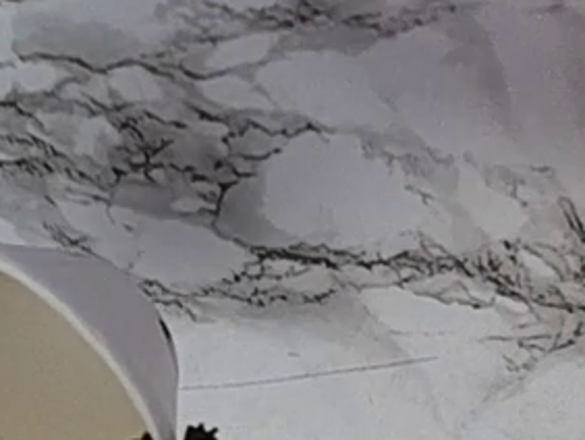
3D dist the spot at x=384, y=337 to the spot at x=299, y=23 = 5.0 inches
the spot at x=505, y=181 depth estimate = 11.0 inches
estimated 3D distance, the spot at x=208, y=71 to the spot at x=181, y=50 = 0.5 inches
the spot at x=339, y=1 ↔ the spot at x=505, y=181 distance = 3.9 inches
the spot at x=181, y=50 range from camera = 10.7 inches
